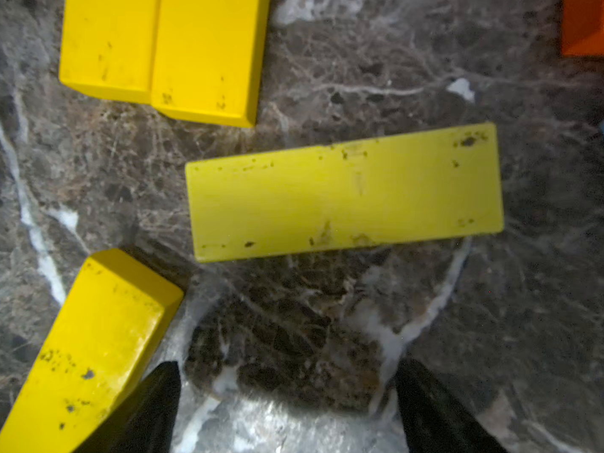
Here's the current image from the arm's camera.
What is the projected distance from the fingertips to the yellow-green bar near (x=343, y=191) along the approach direction? Don't use digits.
Answer: fourteen millimetres
Which way is the yellow-green bar near (x=343, y=191), left or right of the gripper jaws?
Answer: right
how far is the yellow-green bar near (x=343, y=191) off the gripper line vertically in the hand cam
Don't use digits.
Answer: fifty-five millimetres up
